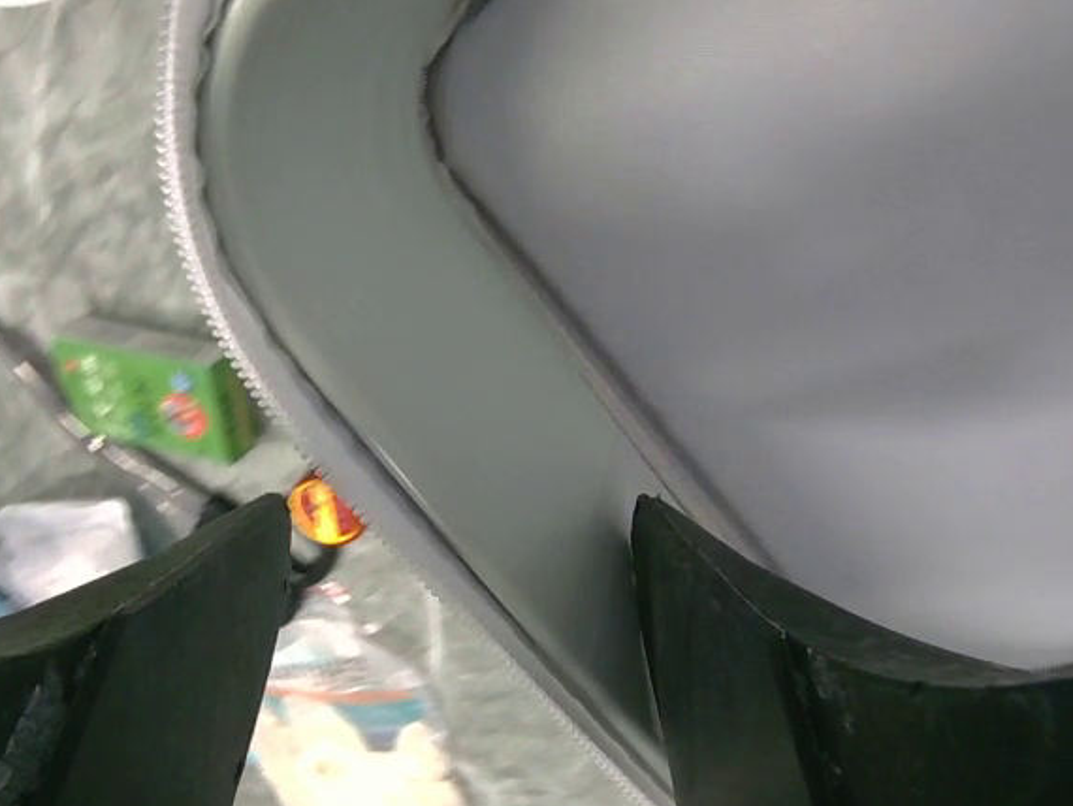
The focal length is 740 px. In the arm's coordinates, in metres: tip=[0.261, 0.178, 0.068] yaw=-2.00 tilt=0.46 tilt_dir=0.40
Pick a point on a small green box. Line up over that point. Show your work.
Small green box: at (153, 390)
Spot straight below the gripper: (533, 394)
Error right in the image: about -0.109 m
Error up in the image: about -0.011 m
Image right, in the arm's axes = (cos(yaw), sin(yaw)) = (cos(-2.00), sin(-2.00)) = (-0.416, -0.909)
Image up, in the arm's axes = (-sin(yaw), cos(yaw)) = (0.909, -0.416)
Move = error right * image right + error up * image up = -0.109 * (-0.416, -0.909) + (-0.011) * (0.909, -0.416) = (0.035, 0.104) m
New position = tip + move = (0.261, 0.178) + (0.035, 0.104) = (0.296, 0.282) m
Distance to move = sqrt(0.035^2 + 0.104^2) = 0.110 m
Lined up before moving (within 0.02 m)? 0.110 >= 0.02, so no
